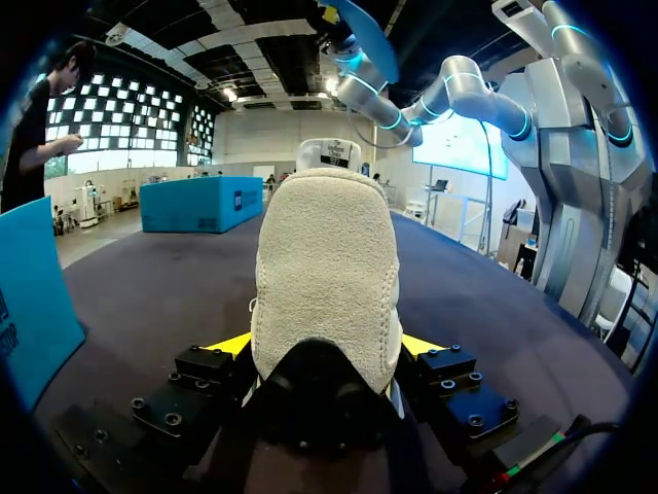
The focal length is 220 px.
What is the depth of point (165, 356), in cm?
12.2
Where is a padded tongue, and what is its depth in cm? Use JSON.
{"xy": [327, 265], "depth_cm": 8.3}
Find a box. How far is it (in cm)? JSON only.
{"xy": [211, 205], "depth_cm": 46.0}
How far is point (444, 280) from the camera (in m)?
0.298
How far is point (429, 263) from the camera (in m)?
0.367
